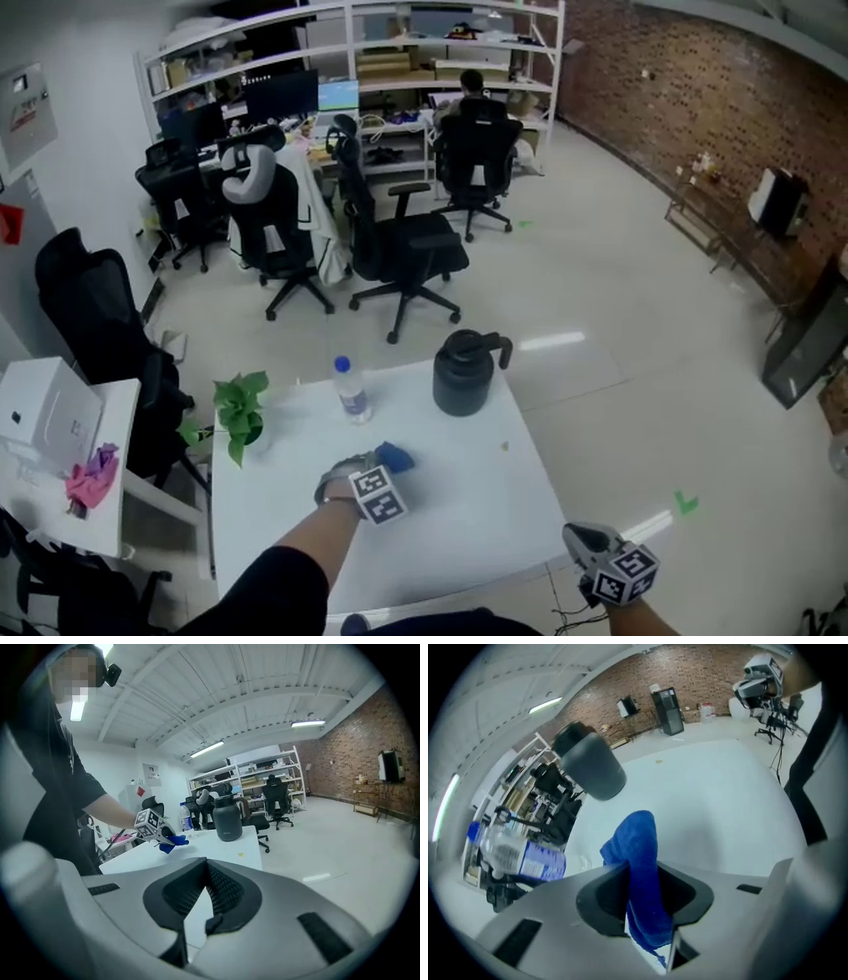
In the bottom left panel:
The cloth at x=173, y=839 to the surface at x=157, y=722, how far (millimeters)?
~2664 millimeters
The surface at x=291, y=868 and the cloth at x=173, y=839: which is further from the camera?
The surface at x=291, y=868, by depth.
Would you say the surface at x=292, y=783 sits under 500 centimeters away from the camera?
Yes
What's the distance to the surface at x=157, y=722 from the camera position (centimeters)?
166.9 centimeters or so.
